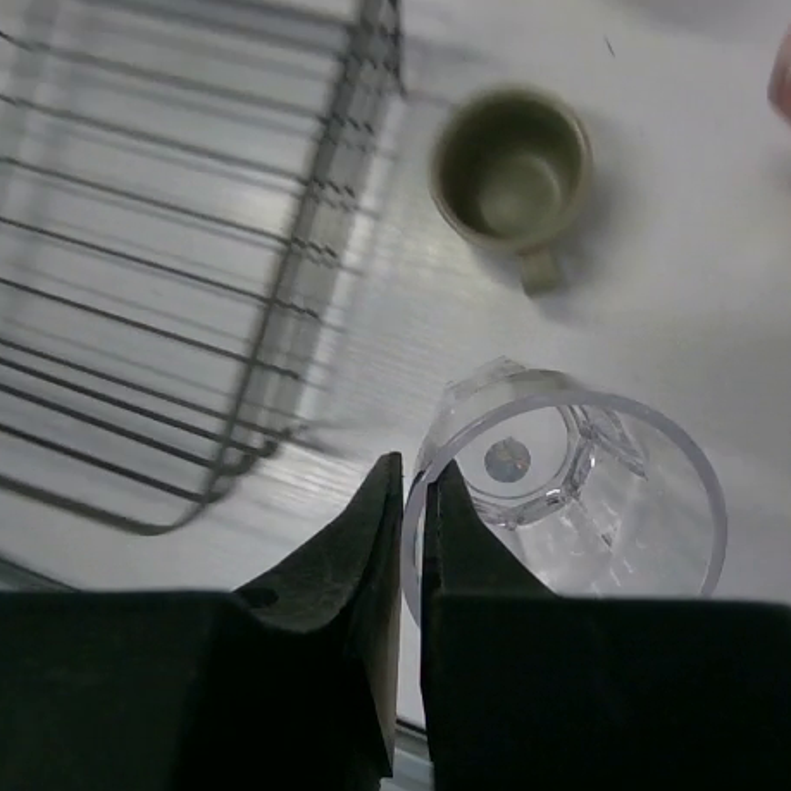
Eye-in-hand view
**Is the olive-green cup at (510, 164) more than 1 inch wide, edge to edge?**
yes

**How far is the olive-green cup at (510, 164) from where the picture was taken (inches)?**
Approximately 12.0 inches.

